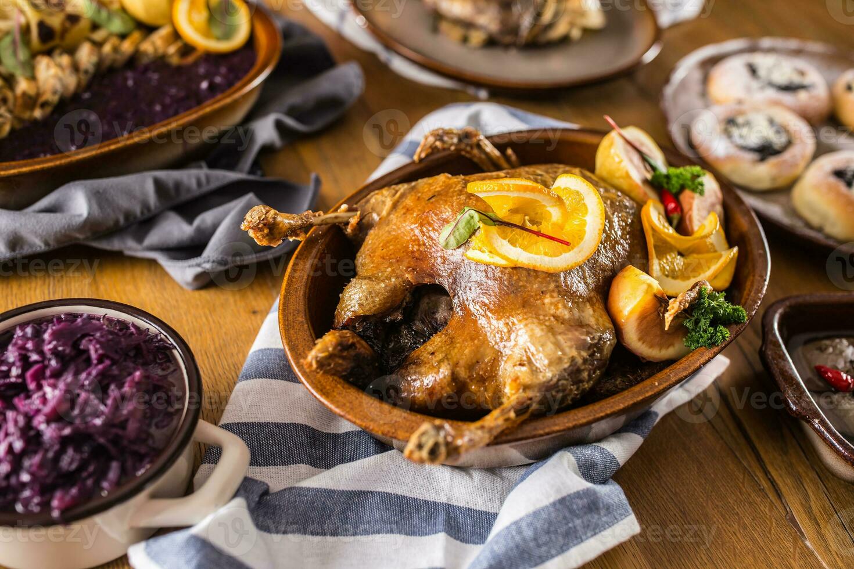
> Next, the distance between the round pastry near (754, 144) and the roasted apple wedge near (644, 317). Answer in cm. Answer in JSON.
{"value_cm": 32.4}
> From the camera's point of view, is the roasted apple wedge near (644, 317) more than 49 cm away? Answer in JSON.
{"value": true}
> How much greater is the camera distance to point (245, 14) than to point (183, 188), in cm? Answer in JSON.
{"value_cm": 13.1}
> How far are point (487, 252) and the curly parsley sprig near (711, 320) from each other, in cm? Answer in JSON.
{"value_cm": 15.9}
